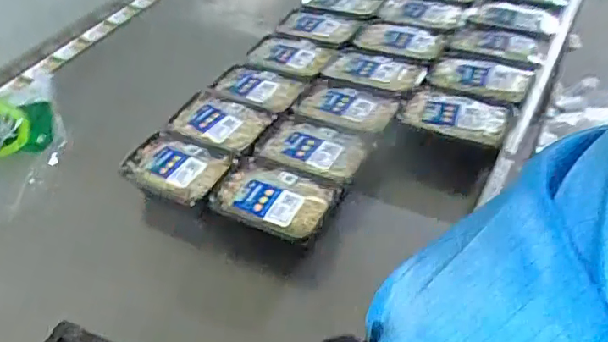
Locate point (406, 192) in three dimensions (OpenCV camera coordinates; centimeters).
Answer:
(17.0, 3.6, 85.3)

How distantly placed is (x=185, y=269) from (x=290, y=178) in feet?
0.934

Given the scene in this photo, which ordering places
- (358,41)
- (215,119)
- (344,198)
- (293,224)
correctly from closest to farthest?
1. (293,224)
2. (344,198)
3. (215,119)
4. (358,41)

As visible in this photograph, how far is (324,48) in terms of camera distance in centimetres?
107.4

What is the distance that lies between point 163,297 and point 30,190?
1.014 ft

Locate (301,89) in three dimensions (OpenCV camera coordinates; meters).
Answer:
(-0.006, -0.158, 1.000)

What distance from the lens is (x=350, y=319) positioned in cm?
97.9

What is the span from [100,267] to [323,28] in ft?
2.172

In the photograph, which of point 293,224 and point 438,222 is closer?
point 293,224

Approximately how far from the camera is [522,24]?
3.538 feet

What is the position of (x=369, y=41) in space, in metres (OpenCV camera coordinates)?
(0.136, -0.268, 1.074)

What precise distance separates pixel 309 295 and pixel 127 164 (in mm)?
401

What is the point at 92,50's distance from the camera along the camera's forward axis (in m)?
1.485

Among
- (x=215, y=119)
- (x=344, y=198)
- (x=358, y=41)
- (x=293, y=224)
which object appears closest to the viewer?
(x=293, y=224)

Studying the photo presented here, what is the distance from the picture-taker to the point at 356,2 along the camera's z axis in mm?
1169

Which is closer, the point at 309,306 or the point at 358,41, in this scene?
the point at 309,306

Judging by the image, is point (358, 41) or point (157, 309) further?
point (358, 41)

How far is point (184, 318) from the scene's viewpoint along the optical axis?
0.971 meters

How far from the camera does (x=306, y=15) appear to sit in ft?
3.789

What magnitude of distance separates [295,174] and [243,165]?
0.311ft

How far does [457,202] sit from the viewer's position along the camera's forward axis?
2.830 feet

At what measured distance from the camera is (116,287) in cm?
94.4

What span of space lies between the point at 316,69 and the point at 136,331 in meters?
0.611
